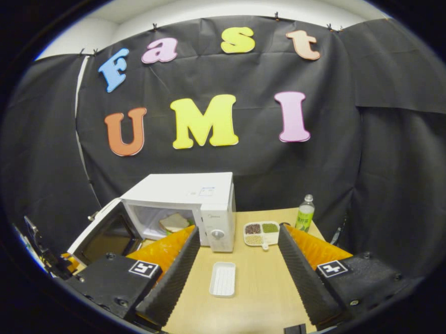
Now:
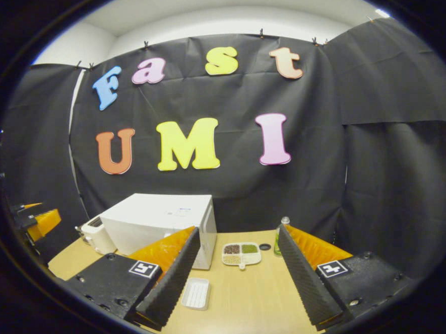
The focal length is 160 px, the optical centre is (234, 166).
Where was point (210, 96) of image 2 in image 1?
[227, 73]
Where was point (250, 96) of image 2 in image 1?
[268, 74]
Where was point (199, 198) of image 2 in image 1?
[221, 176]
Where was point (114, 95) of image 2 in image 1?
[123, 76]
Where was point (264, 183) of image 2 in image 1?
[284, 160]
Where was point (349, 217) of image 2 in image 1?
[362, 198]
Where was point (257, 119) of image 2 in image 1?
[276, 96]
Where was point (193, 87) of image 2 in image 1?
[209, 65]
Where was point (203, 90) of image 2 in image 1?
[219, 67]
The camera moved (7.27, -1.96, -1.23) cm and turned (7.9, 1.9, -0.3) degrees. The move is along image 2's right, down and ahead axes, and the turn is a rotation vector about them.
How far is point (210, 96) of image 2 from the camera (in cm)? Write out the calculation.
Match in image 1: (227, 73)
Lens distortion: too large to triangulate
Depth ≈ 80.2 cm
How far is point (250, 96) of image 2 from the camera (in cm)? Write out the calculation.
Match in image 1: (268, 74)
Lens distortion: too large to triangulate
Depth ≈ 79.3 cm
